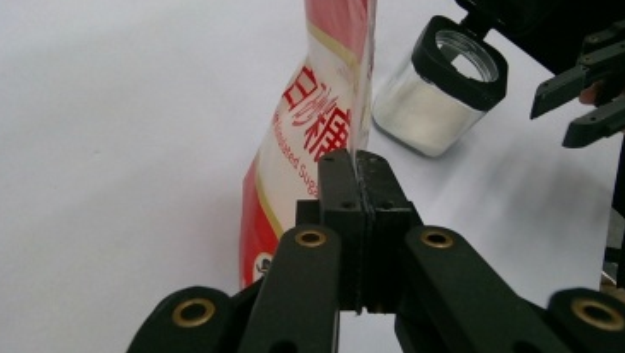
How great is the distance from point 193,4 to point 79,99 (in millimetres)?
142

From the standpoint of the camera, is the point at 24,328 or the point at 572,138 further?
the point at 572,138

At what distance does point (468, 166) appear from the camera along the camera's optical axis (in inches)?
13.32

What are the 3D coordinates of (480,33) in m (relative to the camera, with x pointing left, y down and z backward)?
(-0.140, -0.119, -0.306)

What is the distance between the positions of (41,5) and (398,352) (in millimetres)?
337

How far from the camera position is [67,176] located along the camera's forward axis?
0.674ft

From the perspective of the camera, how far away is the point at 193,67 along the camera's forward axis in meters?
0.28

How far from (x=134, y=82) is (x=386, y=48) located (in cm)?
25.7

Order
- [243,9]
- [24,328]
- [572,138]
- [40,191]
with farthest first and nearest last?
[243,9] > [572,138] > [40,191] > [24,328]

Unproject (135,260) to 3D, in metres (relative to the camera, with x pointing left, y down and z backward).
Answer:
(0.094, 0.044, -0.195)

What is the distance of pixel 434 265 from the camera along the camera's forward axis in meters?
0.07

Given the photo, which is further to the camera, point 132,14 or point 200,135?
point 132,14

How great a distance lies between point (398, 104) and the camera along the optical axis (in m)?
0.29

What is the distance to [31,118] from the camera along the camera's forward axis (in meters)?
0.22

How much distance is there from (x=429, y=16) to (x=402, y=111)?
24.4 centimetres

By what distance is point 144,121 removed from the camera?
241 mm

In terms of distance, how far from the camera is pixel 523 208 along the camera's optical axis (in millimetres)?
334

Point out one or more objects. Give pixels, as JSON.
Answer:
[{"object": "bag", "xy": [318, 116]}]
